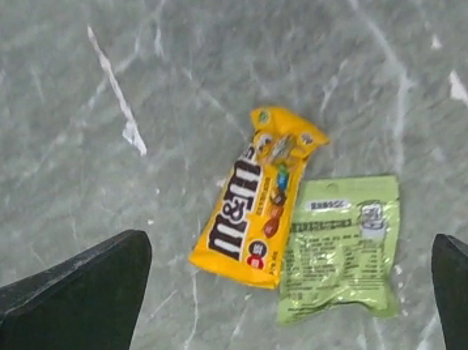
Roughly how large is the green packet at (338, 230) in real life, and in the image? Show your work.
Actual size ~ 8.6 cm
Edge pixels: (338, 179), (338, 303)
Size in pixels = 303 - 179 = 124 px
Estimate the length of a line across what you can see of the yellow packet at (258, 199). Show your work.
Actual size ~ 12.3 cm
Edge pixels: (231, 279), (289, 111)
Size in pixels = sqrt((289 - 231)**2 + (279 - 111)**2) = 178 px
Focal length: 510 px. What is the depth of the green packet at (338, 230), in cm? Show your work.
Distance = focal length * actual size / size in pixels = 510 * 8.6 / 124 = 35.4 cm
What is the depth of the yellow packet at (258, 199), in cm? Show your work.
Distance = focal length * actual size / size in pixels = 510 * 12.3 / 178 = 35.2 cm
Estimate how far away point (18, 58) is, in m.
0.38
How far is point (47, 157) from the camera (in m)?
0.38
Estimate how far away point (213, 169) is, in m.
0.37
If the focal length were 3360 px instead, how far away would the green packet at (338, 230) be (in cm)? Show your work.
Distance = focal length * actual size / size in pixels = 3360 * 8.6 / 124 = 233.0 cm
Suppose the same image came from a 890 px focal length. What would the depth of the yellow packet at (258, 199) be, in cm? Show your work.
Distance = focal length * actual size / size in pixels = 890 * 12.3 / 178 = 61.5 cm
